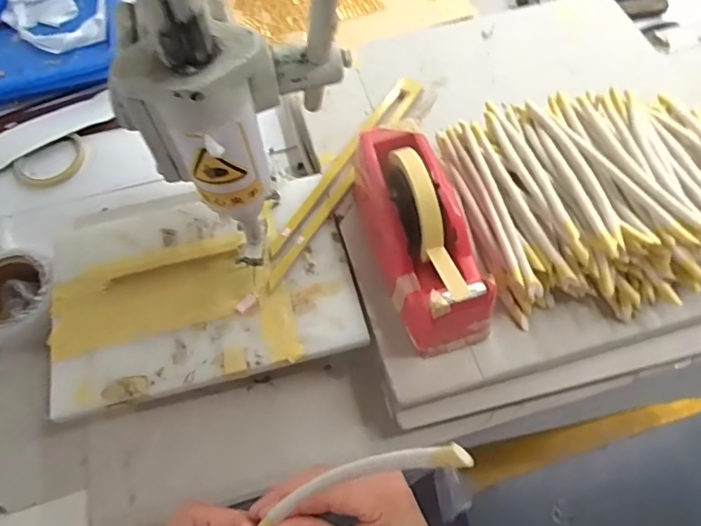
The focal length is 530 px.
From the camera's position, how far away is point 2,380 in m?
0.532

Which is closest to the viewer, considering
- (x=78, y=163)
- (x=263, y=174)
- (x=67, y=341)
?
(x=263, y=174)

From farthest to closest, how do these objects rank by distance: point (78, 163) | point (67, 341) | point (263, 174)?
point (78, 163)
point (67, 341)
point (263, 174)

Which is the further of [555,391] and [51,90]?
[51,90]

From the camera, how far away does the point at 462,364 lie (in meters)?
0.487

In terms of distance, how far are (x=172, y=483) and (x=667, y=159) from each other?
54.8 centimetres

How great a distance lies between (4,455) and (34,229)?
259 millimetres

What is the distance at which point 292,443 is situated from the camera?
0.526 meters

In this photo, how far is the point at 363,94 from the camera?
0.631m

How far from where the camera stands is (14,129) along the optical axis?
66.0cm

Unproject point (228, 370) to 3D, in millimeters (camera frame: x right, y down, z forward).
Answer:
(-113, 99, 490)

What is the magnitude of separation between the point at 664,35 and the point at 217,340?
2.218ft

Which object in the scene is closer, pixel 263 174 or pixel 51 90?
pixel 263 174

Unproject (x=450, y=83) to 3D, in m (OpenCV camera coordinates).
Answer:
(0.121, -0.218, 0.639)

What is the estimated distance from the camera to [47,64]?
693mm

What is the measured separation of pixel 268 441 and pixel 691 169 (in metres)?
0.470

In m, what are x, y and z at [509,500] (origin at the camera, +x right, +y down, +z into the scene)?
(0.337, 0.505, 1.161)

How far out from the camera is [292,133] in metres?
0.676

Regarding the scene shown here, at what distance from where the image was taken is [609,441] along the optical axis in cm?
124.7

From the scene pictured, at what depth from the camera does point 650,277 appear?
47.7 centimetres

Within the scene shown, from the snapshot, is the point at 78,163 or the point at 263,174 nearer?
the point at 263,174

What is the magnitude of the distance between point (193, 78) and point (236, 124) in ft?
0.139

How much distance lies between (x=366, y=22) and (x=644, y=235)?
0.497 metres
